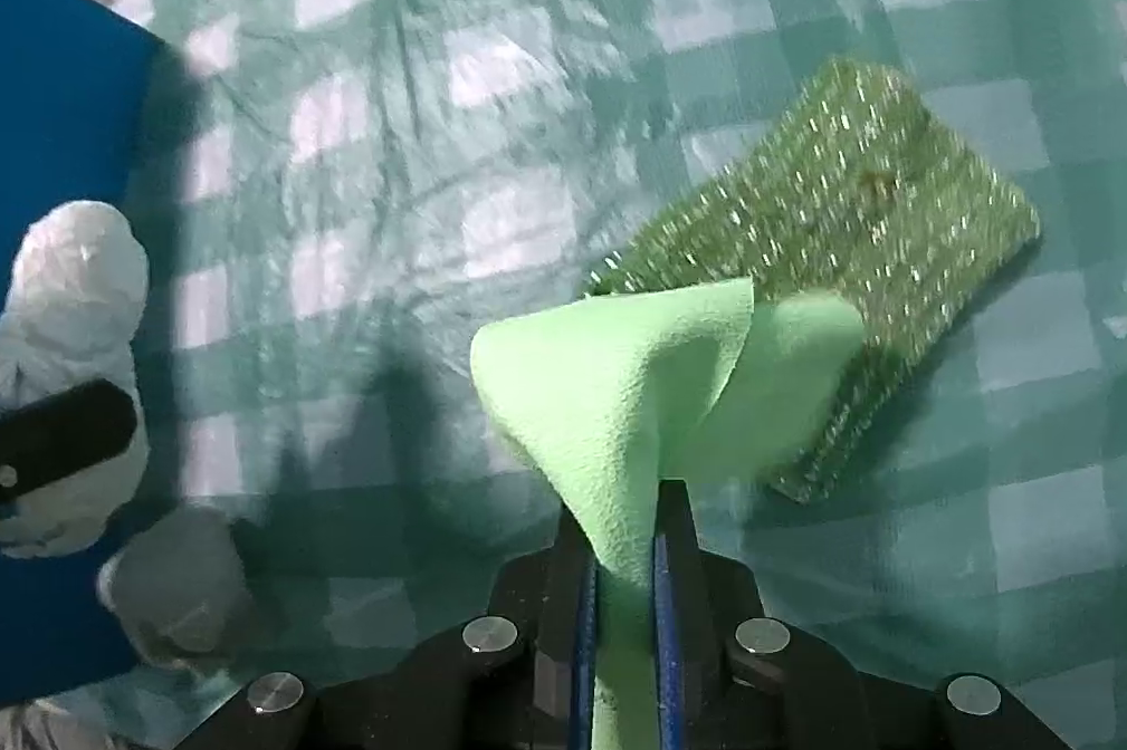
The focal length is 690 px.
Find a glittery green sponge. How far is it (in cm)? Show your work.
Location: (850, 232)
Edges: (731, 163), (920, 368)
Size in the image = √((920 − 731)² + (368 − 163)²) = 279 px
Physical size ≈ 7.2 cm
Distance = focal length × physical size ÷ size in the image = 690 × 7.2 ÷ 279 = 17.8 cm
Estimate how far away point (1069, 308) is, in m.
0.158
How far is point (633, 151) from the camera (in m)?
0.194
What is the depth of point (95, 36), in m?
0.223
